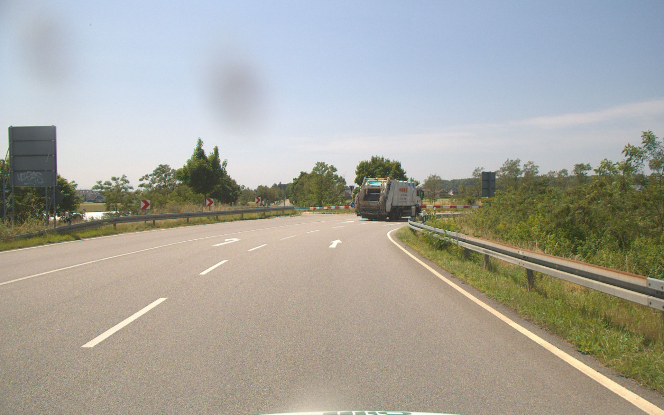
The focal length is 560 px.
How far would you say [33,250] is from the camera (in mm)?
17852

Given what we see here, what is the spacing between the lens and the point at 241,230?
30.0 metres

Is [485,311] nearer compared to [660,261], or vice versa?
[485,311]

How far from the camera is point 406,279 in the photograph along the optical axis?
37.3ft

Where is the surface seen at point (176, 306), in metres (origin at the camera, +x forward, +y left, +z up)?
(8.28, 2.38, -1.45)

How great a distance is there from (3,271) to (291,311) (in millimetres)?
8125

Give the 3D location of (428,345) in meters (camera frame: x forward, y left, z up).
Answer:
(6.20, -1.01, -1.49)

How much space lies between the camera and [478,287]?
10.5m

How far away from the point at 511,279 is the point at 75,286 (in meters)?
8.06

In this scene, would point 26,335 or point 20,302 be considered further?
point 20,302

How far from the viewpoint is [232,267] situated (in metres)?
13.2

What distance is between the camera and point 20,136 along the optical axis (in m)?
23.5

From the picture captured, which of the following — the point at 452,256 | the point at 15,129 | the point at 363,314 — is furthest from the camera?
the point at 15,129

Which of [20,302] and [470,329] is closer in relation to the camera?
[470,329]

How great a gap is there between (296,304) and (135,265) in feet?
21.2

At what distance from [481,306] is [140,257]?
34.3 feet

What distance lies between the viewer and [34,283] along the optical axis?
1031cm

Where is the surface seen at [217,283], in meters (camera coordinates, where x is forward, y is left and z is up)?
(10.61, 2.27, -1.43)

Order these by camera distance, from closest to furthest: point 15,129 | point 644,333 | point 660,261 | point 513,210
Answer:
1. point 644,333
2. point 660,261
3. point 15,129
4. point 513,210

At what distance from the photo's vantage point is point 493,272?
11.5 m

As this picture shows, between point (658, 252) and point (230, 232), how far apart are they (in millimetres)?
20659

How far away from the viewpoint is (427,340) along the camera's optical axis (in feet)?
21.1

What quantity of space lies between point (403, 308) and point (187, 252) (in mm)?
10283
